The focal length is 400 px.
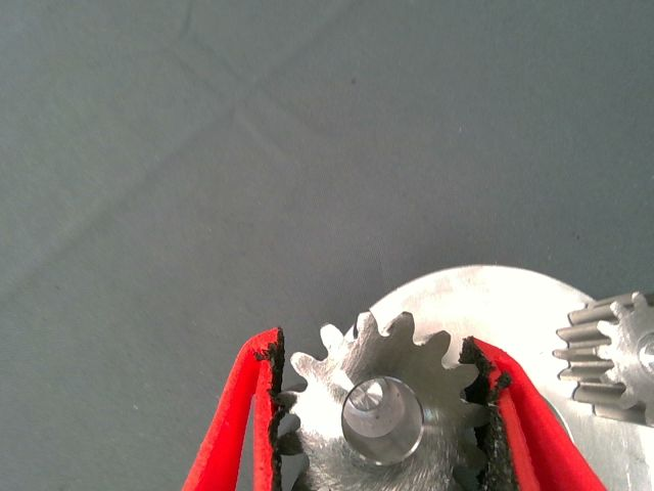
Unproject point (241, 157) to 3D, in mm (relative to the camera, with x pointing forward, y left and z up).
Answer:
(179, 41, 42)

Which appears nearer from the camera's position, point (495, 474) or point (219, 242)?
point (495, 474)

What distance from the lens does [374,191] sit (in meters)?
0.172

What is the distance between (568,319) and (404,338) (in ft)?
0.324

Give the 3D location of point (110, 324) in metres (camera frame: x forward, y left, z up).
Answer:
(0.159, 0.090, -0.030)

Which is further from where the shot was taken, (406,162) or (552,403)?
(406,162)

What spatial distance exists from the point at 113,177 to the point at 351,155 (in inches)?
4.22

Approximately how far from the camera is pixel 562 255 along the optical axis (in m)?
0.162

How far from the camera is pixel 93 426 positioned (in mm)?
149

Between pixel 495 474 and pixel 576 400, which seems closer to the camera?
pixel 495 474

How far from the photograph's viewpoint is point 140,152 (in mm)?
181

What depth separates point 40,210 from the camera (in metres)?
0.175

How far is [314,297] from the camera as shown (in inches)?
6.32

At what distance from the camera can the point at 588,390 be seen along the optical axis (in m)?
0.133

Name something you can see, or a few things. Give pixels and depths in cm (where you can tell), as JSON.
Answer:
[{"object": "carrier pin", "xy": [380, 413]}, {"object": "disc", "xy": [491, 308], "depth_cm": 14.9}]

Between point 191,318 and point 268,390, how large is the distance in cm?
9.4

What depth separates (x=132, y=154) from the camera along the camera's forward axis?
7.12 inches

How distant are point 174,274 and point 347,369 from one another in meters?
0.111
